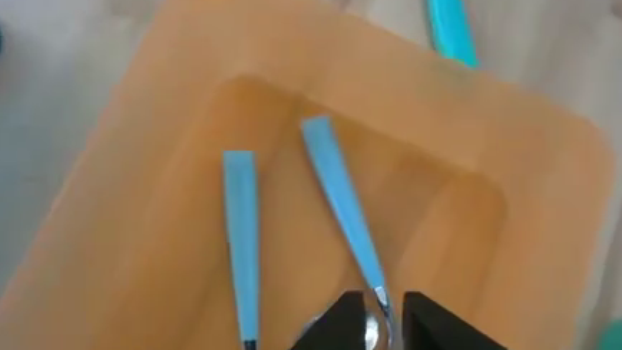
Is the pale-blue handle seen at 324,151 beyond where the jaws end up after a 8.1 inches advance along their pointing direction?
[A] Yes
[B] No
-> B
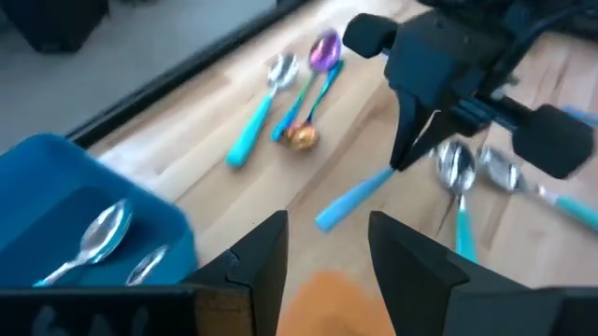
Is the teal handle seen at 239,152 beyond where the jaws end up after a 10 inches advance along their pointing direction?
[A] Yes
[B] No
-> B
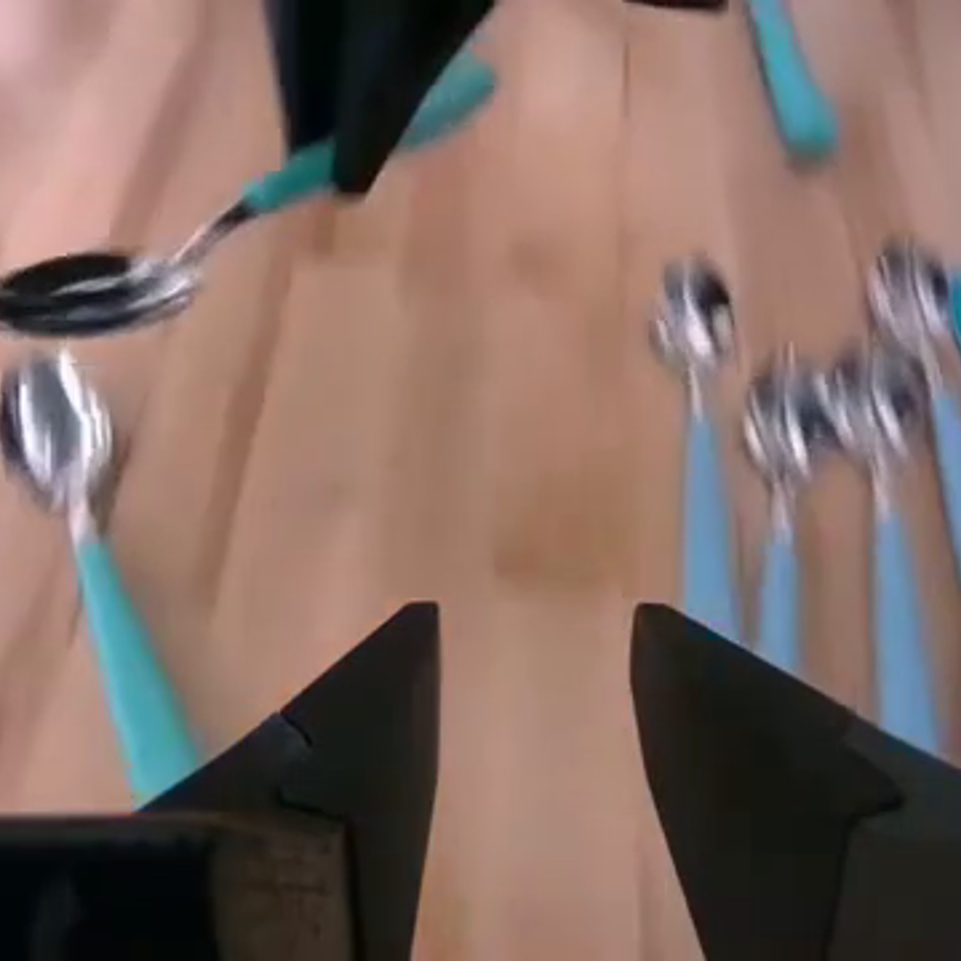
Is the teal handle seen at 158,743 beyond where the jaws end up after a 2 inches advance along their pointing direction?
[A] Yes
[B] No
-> A
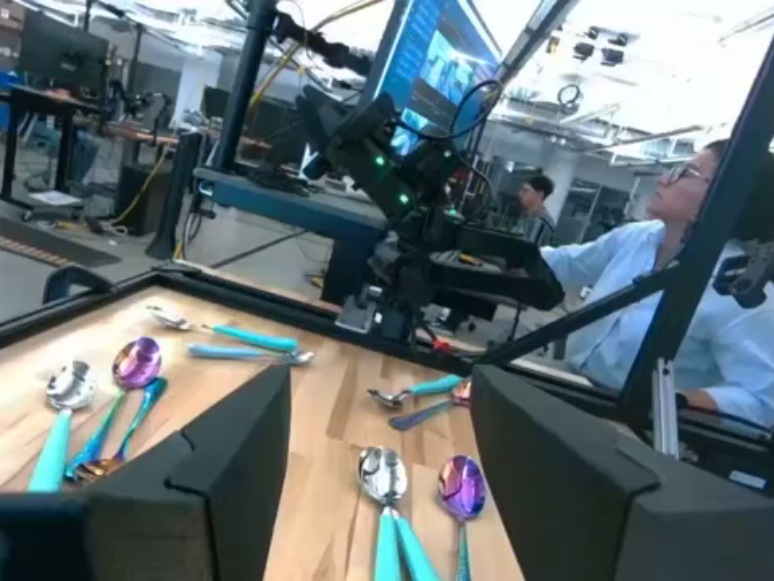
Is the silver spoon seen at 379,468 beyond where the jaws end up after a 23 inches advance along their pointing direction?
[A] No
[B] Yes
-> A
